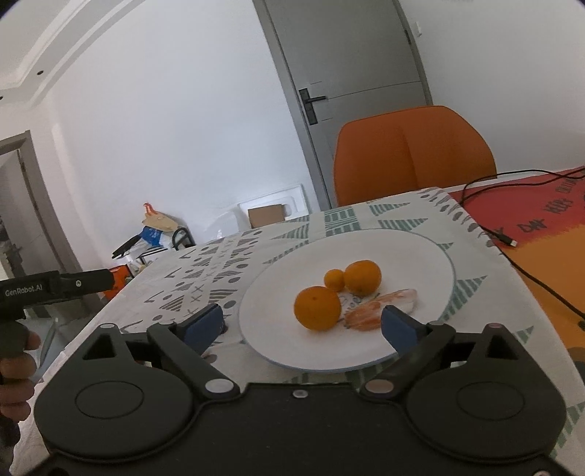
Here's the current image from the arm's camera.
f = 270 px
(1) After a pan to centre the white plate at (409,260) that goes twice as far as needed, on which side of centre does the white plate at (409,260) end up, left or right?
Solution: left
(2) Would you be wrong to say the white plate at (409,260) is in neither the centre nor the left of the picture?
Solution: no
